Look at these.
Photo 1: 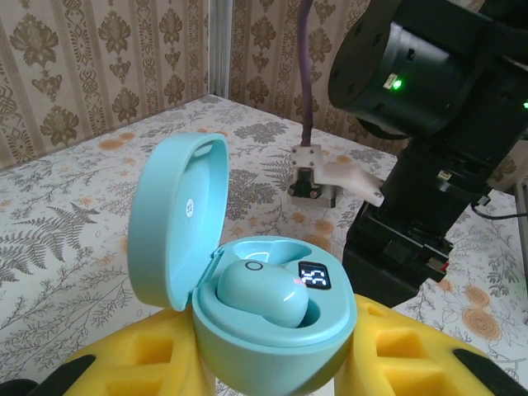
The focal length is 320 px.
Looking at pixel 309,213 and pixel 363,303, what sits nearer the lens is pixel 363,303.
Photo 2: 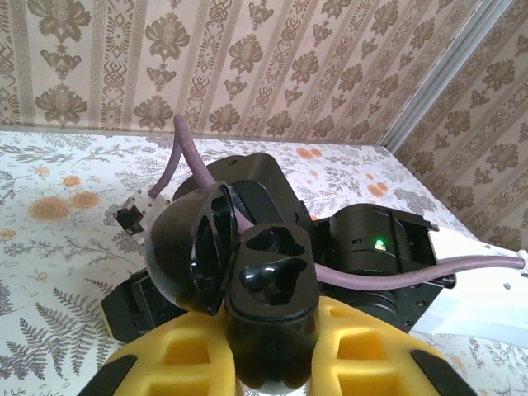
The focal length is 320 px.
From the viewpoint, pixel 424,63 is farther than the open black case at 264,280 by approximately 729 millimeters.
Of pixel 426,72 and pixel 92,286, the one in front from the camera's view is pixel 92,286.
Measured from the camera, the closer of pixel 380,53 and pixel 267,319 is pixel 267,319.
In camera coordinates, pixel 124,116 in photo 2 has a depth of 559 millimeters.
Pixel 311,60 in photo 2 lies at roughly 652 millimeters from the camera.
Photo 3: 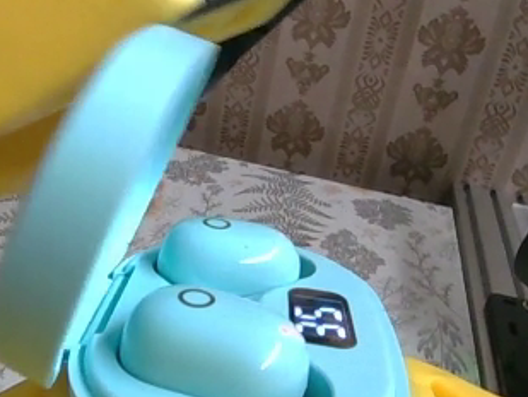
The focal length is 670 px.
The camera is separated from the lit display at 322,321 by 88 millimeters.
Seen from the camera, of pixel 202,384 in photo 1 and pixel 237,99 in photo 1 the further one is pixel 237,99 in photo 1.
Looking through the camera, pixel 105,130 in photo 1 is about 645 millimeters away.
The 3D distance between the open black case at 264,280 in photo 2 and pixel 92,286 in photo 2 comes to 329 millimeters.
